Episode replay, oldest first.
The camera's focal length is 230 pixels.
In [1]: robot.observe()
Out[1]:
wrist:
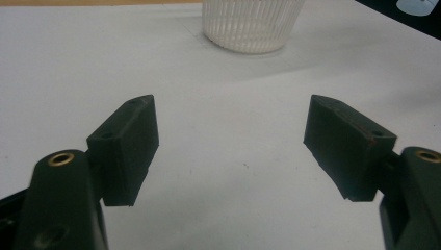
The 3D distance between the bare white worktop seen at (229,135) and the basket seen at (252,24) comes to 15.2cm.
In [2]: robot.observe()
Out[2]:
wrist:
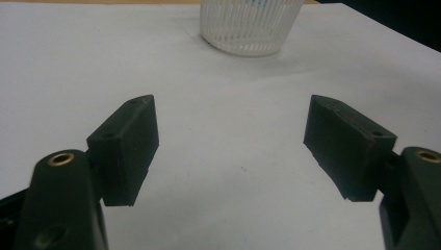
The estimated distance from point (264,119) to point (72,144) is 16.0cm.
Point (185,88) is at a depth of 22.6cm.
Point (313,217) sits 15.6cm from the camera.
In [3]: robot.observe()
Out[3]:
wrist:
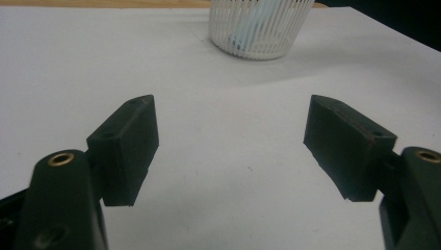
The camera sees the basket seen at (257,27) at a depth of 26.9cm.
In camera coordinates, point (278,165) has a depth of 18.6cm.
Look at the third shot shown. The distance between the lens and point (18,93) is 18.4cm.
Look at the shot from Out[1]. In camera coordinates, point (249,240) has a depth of 13.5cm.
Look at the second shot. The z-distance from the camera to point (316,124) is 10.0cm.
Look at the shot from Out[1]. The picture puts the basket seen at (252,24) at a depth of 26.6cm.
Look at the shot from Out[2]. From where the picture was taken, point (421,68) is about 41.0cm away.
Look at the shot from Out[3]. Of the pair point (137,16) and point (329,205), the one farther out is point (137,16).
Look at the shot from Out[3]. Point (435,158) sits 7.0cm from the camera.
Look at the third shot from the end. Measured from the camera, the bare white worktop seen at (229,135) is 19.1cm away.
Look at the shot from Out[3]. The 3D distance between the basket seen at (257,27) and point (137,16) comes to 18.5cm.
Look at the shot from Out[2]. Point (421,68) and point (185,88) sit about 45.1cm from each other.
